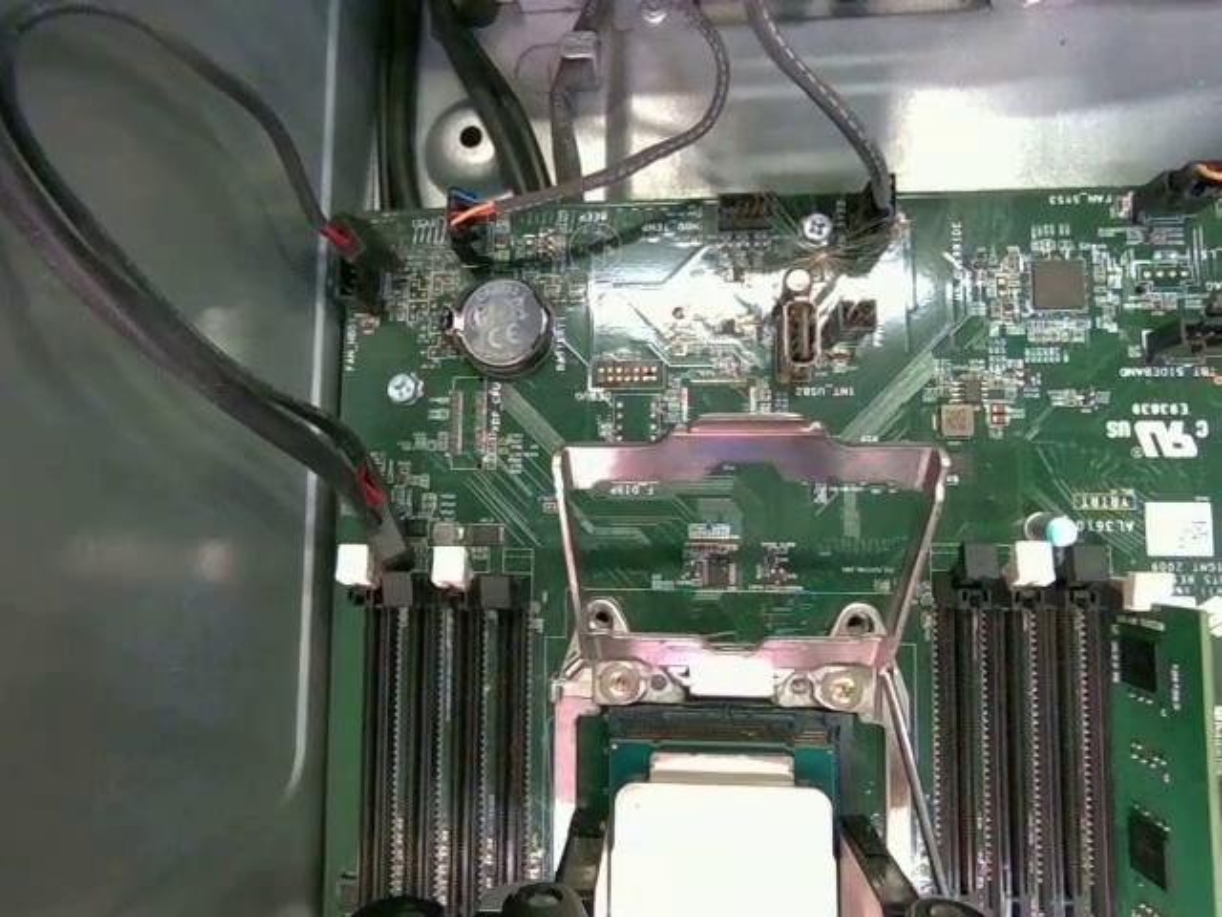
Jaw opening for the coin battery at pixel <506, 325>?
I'd put it at 2.3 centimetres.

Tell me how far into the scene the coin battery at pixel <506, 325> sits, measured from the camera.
17.0 centimetres.

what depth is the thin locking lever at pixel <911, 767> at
15.7 centimetres from the camera.

